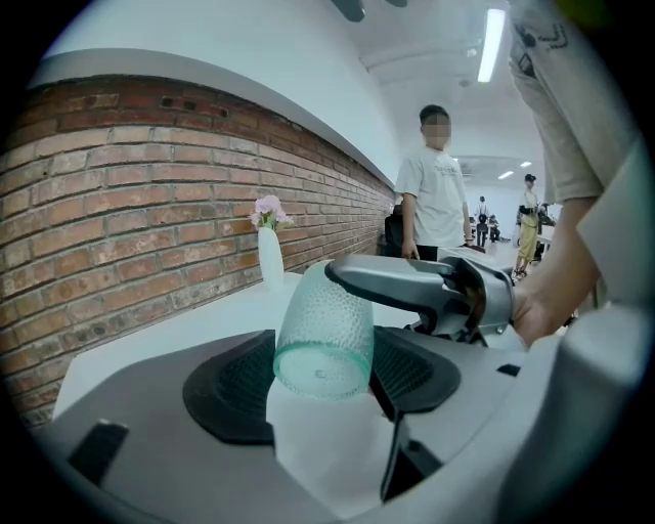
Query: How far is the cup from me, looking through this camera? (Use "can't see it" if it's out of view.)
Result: Estimated at 7.0 centimeters.
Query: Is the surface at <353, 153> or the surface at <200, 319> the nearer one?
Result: the surface at <200, 319>
